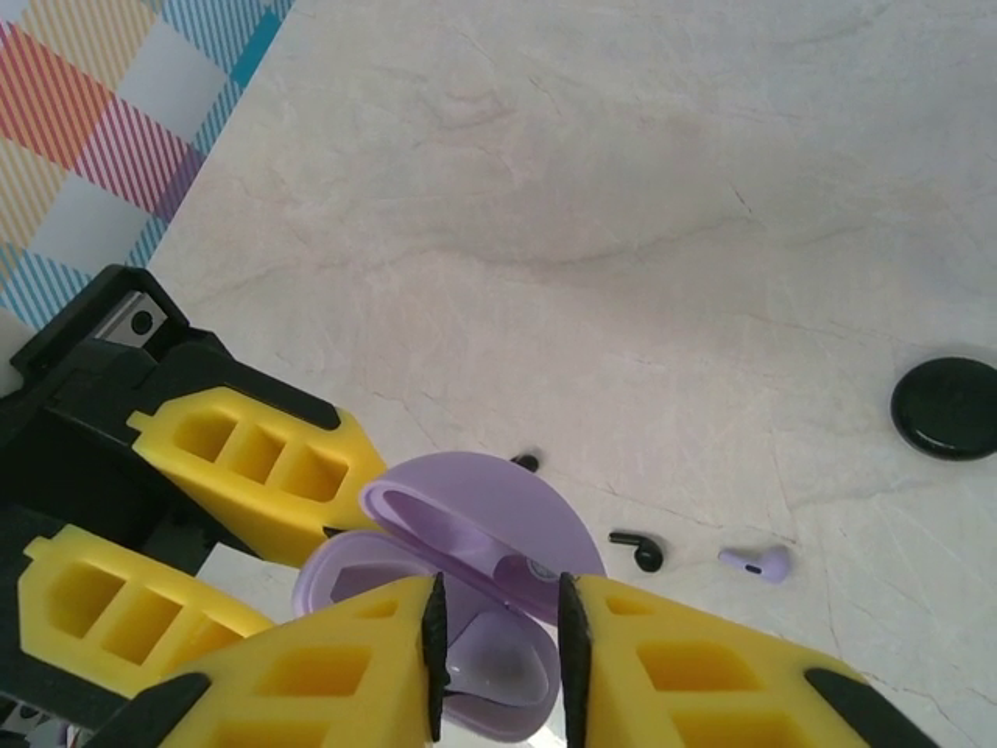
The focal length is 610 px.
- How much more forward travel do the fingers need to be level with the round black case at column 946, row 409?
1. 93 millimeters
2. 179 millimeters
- 2.
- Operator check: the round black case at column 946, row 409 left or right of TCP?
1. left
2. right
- 2.
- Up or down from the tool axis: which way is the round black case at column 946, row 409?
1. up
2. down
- 2.
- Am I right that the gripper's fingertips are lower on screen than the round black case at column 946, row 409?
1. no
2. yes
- 2.
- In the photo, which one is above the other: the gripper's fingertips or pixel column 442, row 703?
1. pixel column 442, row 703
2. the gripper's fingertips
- 2.
